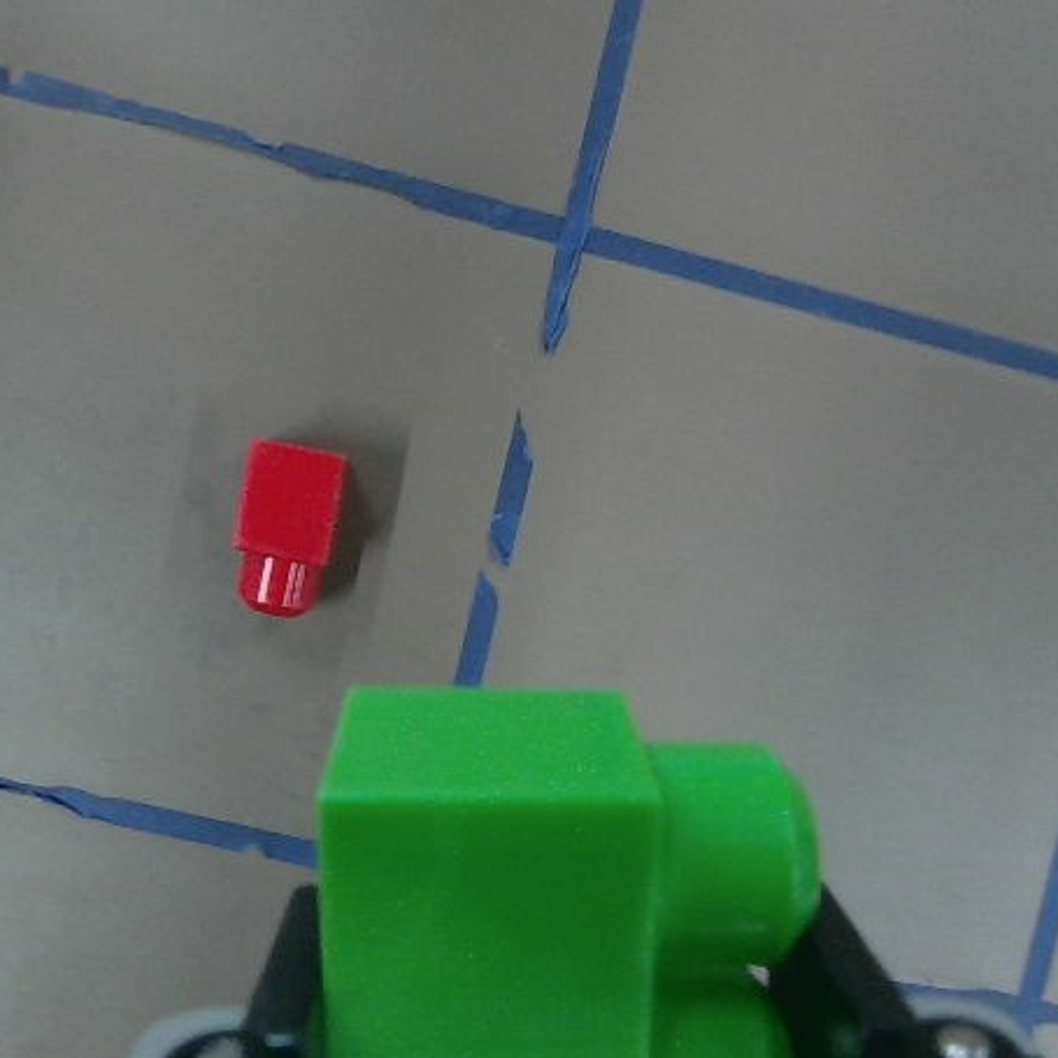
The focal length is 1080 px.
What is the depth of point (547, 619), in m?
0.391
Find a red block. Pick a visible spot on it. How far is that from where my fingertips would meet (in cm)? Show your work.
Where the fingertips would meet: pixel (556, 938), depth ~ 16.0 cm
Red block: pixel (294, 484), depth ~ 35.0 cm
Ahead = object depth - fingertip depth = 35.0 - 16.0 = 19.0 cm
Right of the fingertips ~ -7.1 cm
Down from the fingertips ~ -7.8 cm
Total distance = sqrt(ahead**2 + right**2 + down**2) = sqrt(19.0**2 + (-7.1)**2 + (-7.8)**2) = 21.7 cm
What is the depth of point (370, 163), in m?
0.376
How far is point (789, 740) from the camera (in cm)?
40.0
